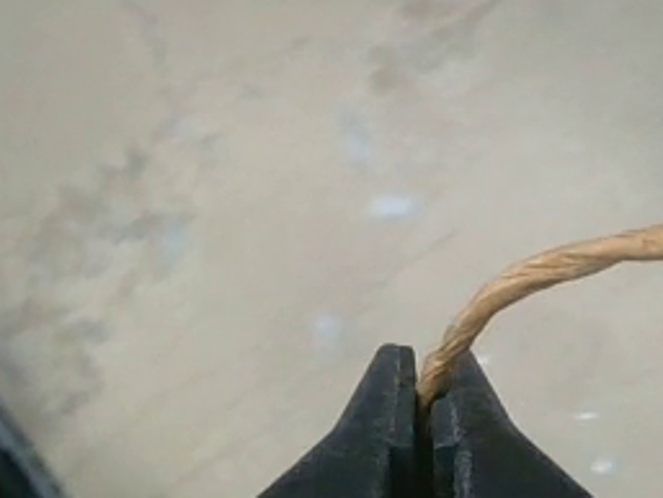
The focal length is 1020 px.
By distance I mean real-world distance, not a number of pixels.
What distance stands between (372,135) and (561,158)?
9.8cm

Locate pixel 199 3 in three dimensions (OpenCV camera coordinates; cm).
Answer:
(-7.1, -13.4, 56.3)

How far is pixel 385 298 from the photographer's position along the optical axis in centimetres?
48.6

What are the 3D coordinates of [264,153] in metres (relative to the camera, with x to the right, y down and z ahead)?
(-0.034, -0.049, 0.531)

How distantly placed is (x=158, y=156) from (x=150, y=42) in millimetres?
66

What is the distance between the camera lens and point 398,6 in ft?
1.630

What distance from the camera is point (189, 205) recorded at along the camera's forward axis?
21.77 inches

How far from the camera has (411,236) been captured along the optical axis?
0.481 metres

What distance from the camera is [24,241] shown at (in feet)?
2.021

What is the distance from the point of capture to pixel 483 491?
8.8 centimetres

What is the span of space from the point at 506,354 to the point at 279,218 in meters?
0.141

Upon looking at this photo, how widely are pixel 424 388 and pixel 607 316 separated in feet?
1.057

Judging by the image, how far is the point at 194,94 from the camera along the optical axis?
1.834 ft

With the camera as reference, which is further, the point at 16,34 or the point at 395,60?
the point at 16,34

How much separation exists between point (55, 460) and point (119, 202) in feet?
0.493

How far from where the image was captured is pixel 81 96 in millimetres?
603

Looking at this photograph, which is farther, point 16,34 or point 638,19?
point 16,34

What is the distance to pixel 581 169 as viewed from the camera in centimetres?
44.0

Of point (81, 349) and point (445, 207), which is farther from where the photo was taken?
point (81, 349)

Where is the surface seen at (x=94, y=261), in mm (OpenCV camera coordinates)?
(-132, 7, 586)

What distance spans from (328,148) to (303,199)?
0.029m
